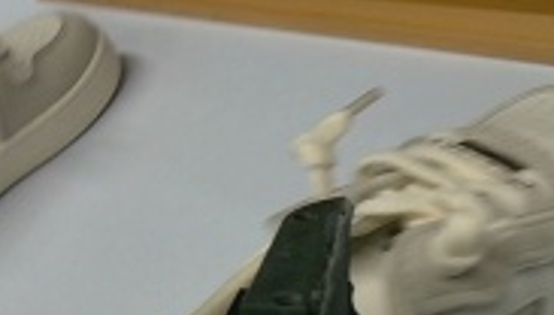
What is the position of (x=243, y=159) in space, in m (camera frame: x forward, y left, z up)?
(0.275, 0.012, -0.001)

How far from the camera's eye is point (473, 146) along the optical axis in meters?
0.16

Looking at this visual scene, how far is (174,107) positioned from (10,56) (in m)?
0.07

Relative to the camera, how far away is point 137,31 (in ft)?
1.27

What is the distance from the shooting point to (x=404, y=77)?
276 mm

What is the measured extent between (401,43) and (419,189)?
17.0 cm

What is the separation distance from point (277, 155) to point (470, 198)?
0.15 m

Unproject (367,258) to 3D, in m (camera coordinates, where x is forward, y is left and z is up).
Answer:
(0.124, -0.017, -0.019)

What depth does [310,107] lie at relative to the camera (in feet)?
0.93

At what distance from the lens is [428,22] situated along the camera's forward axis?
0.28 metres

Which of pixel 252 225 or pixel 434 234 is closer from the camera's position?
pixel 434 234

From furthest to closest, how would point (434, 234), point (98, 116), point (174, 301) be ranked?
point (98, 116), point (174, 301), point (434, 234)

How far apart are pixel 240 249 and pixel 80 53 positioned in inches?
5.86

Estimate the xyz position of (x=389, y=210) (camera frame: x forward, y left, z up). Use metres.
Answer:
(0.127, -0.022, -0.010)

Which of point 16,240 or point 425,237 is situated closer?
point 425,237

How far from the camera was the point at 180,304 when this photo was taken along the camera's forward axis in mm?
230

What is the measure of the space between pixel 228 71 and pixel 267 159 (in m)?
0.07

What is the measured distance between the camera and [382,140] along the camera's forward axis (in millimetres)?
253

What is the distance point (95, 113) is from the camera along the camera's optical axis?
336 mm

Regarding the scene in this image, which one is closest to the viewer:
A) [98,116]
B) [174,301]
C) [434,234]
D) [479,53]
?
[434,234]

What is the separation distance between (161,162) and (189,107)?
0.03m

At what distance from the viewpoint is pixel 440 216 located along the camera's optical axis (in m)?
0.12

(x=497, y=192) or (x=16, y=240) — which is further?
(x=16, y=240)
